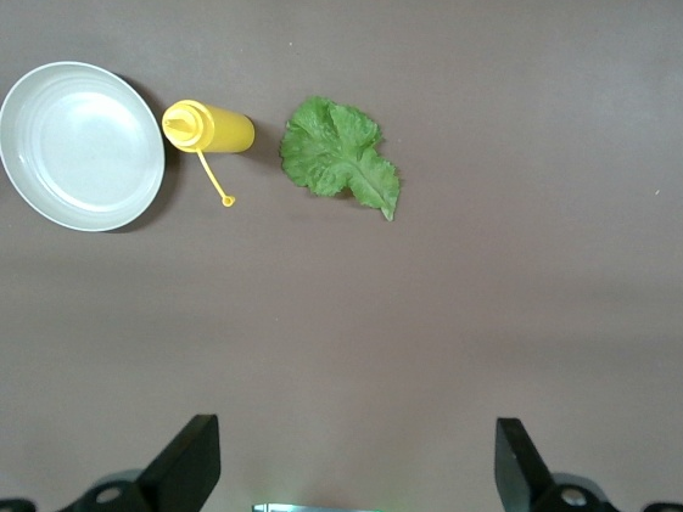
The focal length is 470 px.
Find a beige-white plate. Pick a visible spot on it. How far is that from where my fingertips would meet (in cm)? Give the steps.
Where the fingertips would meet: pixel (361, 428), depth ~ 16.4 cm
Beige-white plate: pixel (80, 146), depth ~ 57.5 cm
Ahead = object depth - fingertip depth = 57.5 - 16.4 = 41.1 cm
Right of the fingertips ~ -37.3 cm
Down from the fingertips ~ -19.7 cm
Straight-line distance = sqrt(ahead**2 + right**2 + down**2) = sqrt(41.1**2 + (-37.3)**2 + (-19.7)**2) = 58.9 cm
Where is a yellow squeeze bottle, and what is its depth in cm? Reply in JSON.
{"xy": [210, 127], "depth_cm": 44.1}
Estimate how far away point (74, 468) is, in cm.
68.6
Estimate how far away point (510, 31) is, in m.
0.545
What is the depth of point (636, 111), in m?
0.563
